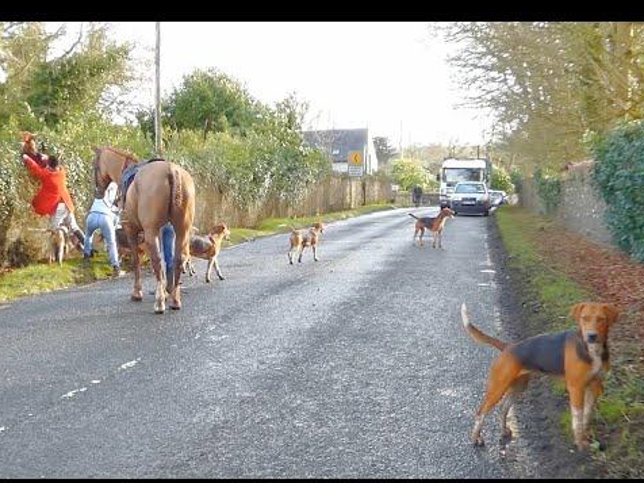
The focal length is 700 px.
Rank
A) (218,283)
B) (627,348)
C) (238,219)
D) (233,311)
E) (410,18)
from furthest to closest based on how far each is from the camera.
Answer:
1. (238,219)
2. (218,283)
3. (233,311)
4. (627,348)
5. (410,18)

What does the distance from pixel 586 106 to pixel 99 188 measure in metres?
14.7

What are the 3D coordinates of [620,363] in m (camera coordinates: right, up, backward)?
(2.43, -1.00, -5.86)

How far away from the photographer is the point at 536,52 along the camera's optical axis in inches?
704

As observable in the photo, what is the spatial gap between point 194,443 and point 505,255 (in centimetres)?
1284

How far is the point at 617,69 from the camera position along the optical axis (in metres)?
17.7

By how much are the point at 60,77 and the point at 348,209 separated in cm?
2219

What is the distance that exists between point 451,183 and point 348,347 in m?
36.5

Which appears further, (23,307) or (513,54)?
(513,54)

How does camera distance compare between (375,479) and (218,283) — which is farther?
(218,283)

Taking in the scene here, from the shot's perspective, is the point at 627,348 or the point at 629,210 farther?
the point at 629,210

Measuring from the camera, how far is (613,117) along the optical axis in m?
19.0

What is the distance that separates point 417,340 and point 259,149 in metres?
22.5

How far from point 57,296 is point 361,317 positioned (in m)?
4.63

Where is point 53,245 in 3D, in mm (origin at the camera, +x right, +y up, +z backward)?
(-4983, -75, -12764)

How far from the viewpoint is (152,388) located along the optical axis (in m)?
5.44

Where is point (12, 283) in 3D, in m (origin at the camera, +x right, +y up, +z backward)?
(-4.80, -0.65, -10.64)

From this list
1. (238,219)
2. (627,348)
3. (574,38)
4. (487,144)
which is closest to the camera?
(627,348)

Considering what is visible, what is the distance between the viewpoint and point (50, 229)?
12.6 meters

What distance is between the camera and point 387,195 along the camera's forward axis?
61674 mm

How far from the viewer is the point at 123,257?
1422 cm

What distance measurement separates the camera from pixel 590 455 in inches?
158

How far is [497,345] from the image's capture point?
4575mm
